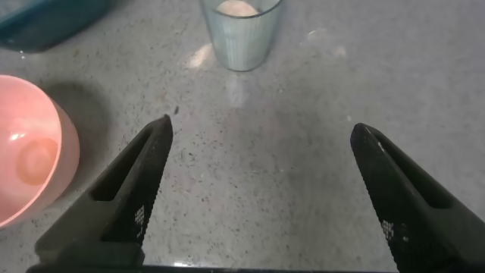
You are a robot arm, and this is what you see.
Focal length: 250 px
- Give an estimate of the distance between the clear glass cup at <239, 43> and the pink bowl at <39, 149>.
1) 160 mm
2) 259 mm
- 2
